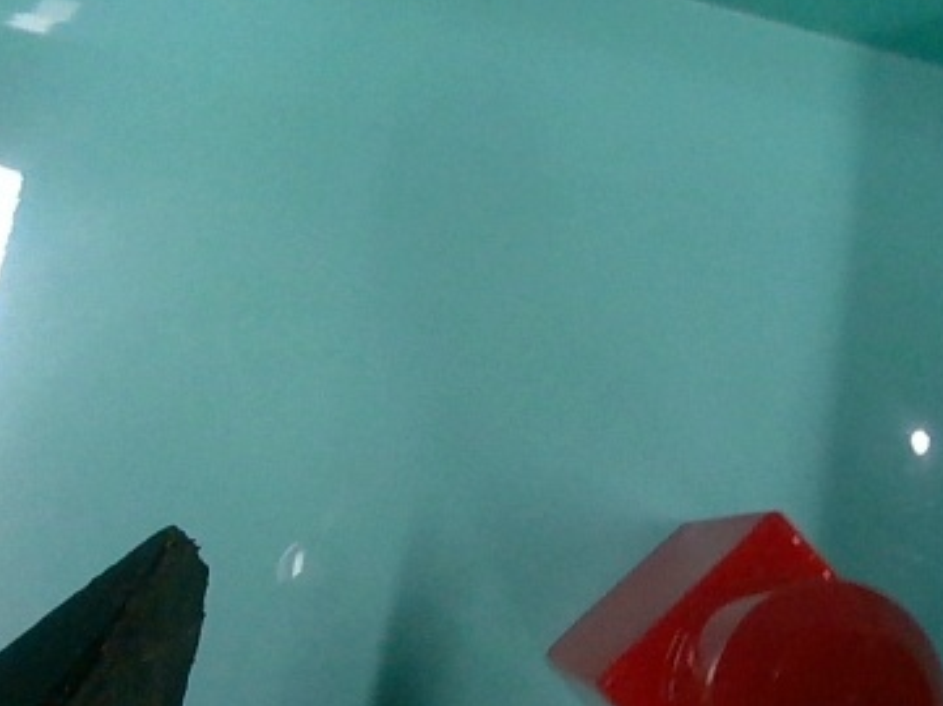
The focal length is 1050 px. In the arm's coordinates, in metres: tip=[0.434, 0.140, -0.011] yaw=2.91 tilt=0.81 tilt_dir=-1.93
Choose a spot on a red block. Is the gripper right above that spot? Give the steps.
Red block: pixel (771, 699)
Where the gripper would land: (544, 578)
Offset right in the picture ~ 0.015 m
Offset up in the picture ~ -0.013 m
Picture right, in the arm's axes = (cos(yaw), sin(yaw)) = (cos(2.91), sin(2.91)) = (-0.973, 0.230)
Picture up, in the arm's axes = (-sin(yaw), cos(yaw)) = (-0.230, -0.973)
Move = offset right * picture right + offset up * picture up = 0.015 * (-0.973, 0.230) + (-0.013) * (-0.230, -0.973) = (-0.012, 0.016) m
Goal = tip + move = (0.434, 0.140) + (-0.012, 0.016) = (0.422, 0.156) m
Length of the move = sqrt((-0.012)**2 + 0.016**2) = 0.02000 m
Lined up (within 0.02 m)? 0.02000 >= 0.02, so no
